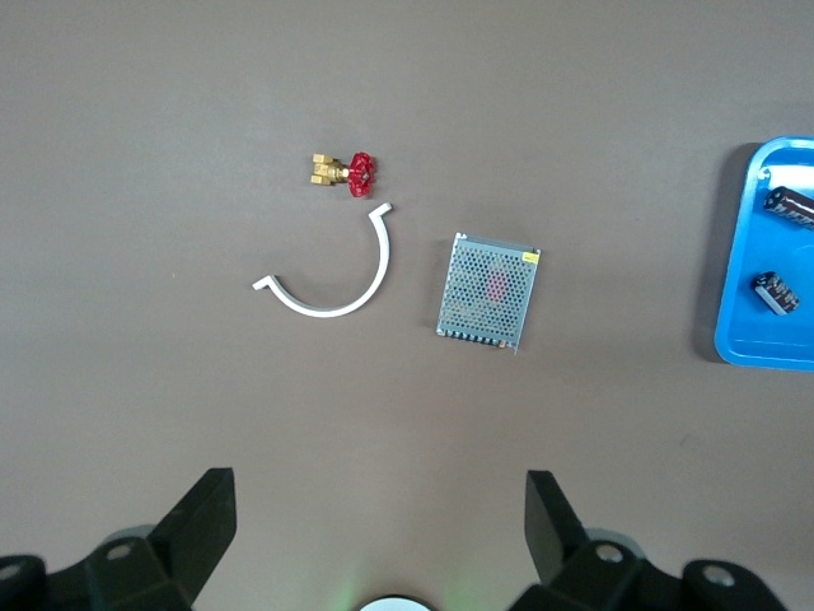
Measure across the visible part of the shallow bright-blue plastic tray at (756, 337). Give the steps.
Real size ≈ 25.5 cm
Edges: (764, 145), (764, 365)
Apparent size = 365 − 145 = 220 px
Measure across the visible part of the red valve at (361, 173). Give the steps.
Real size ≈ 4.8 cm
Edges: (361, 152), (361, 195)
Apparent size = 195 − 152 = 43 px
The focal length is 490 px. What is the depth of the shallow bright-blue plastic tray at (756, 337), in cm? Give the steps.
Distance = focal length × real size ÷ apparent size = 490 × 25.5 ÷ 220 = 56.8 cm
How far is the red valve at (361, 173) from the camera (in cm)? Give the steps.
Distance = focal length × real size ÷ apparent size = 490 × 4.8 ÷ 43 = 54.7 cm
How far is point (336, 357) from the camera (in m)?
0.65
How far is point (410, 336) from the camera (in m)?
0.64
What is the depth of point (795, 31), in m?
0.54
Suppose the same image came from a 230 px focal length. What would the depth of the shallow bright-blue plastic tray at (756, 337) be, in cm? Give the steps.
Distance = focal length × real size ÷ apparent size = 230 × 25.5 ÷ 220 = 26.7 cm
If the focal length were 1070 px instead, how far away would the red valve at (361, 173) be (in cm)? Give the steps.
Distance = focal length × real size ÷ apparent size = 1070 × 4.8 ÷ 43 = 119.4 cm
